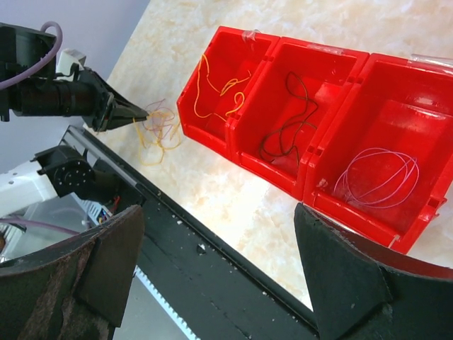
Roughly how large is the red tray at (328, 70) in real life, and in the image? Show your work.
Physical span ≈ 17.7 cm
Edges: (259, 176), (320, 45)
Apparent span = √((320 − 259)² + (176 − 45)²) = 145 px
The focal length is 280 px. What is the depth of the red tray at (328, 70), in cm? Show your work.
Distance from the camera = focal length × physical span / apparent span = 280 × 17.7 / 145 = 34.2 cm
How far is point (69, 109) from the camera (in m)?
0.436
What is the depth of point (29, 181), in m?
0.427
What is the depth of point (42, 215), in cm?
71.3
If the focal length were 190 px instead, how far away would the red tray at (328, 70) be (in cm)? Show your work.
Distance from the camera = focal length × physical span / apparent span = 190 × 17.7 / 145 = 23.2 cm
